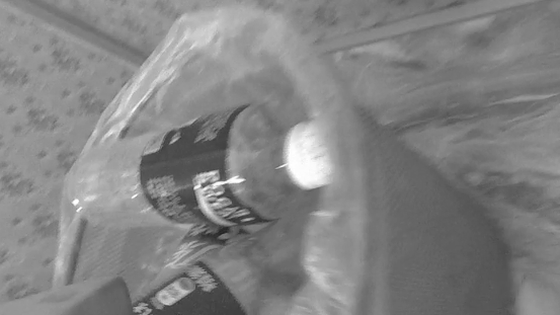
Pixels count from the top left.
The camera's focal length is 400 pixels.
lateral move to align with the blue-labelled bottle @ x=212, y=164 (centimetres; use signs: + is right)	-5.0
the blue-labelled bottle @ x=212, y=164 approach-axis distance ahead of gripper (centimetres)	8.9
